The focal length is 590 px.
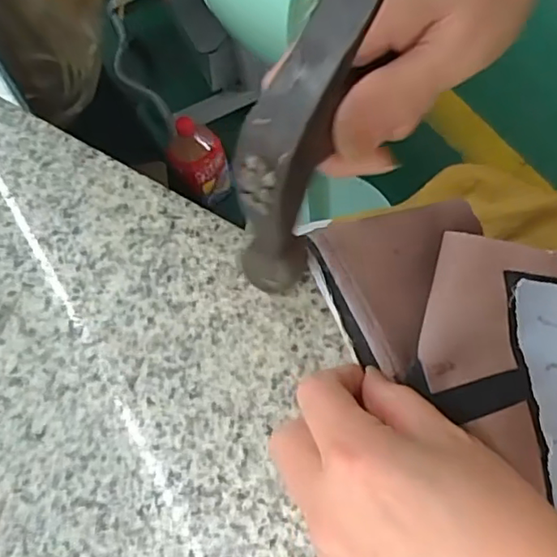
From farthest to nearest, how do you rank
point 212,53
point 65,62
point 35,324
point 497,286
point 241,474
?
point 212,53 → point 65,62 → point 35,324 → point 241,474 → point 497,286

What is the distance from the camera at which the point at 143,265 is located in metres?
0.284

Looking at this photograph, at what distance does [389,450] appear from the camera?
0.175m

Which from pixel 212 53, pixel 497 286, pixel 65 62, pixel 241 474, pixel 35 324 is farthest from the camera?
pixel 212 53

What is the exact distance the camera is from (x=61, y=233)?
29.6cm

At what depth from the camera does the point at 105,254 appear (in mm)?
287

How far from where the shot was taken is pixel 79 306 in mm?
279

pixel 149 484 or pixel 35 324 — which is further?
pixel 35 324

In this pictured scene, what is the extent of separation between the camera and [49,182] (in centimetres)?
30.7

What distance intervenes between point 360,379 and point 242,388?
0.176 feet

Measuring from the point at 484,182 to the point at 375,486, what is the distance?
381 mm

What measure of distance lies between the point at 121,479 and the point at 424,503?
0.136 meters

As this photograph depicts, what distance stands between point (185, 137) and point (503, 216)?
2.240 feet

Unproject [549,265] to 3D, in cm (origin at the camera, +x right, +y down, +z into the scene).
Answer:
(10.2, -0.5, 21.9)

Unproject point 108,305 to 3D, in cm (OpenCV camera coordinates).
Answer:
(-7.9, 1.2, 27.8)

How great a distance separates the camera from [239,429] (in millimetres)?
251

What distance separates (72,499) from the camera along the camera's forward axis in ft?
0.808

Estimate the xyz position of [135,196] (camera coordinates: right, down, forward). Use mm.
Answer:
(-72, -42, 301)

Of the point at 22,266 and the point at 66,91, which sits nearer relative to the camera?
the point at 22,266

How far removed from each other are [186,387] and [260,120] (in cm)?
13.5

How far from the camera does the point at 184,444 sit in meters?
0.251

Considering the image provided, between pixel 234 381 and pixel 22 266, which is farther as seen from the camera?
pixel 22 266
